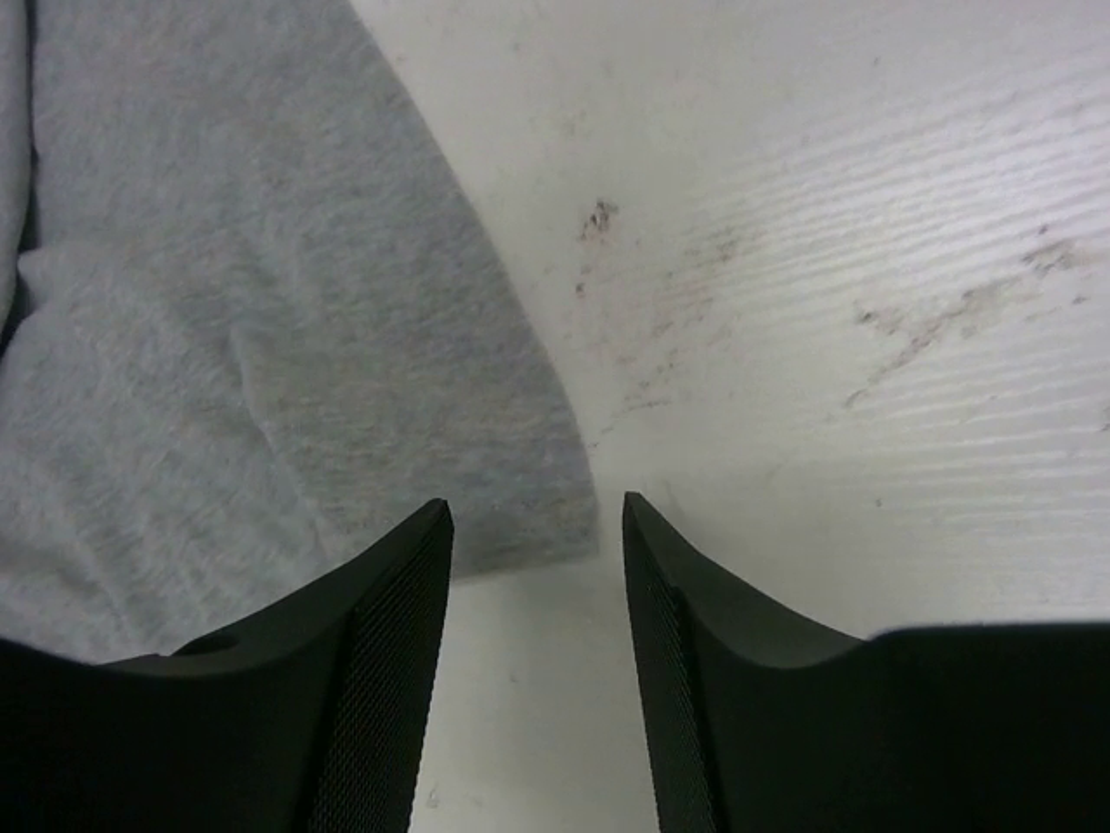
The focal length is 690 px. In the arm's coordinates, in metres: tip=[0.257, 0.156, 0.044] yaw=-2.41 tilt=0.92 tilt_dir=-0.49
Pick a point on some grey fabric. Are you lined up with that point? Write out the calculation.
Grey fabric: at (274, 347)
Where the gripper would land if it went straight down: (590, 492)
Offset right in the image ≈ -0.104 m
Offset up in the image ≈ 0.043 m
Image right, in the arm's axes = (cos(yaw), sin(yaw)) = (cos(-2.41), sin(-2.41)) = (-0.744, -0.668)
Image up, in the arm's axes = (-sin(yaw), cos(yaw)) = (0.668, -0.744)
Move = offset right · image right + offset up · image up = -0.104 · (-0.744, -0.668) + 0.043 · (0.668, -0.744) = (0.106, 0.037) m
Goal = tip + move = (0.257, 0.156) + (0.106, 0.037) = (0.363, 0.193) m
Length of the move = √(0.106² + 0.037²) = 0.112 m
Lined up (within 0.02 m)? 0.112 ≥ 0.02, so no
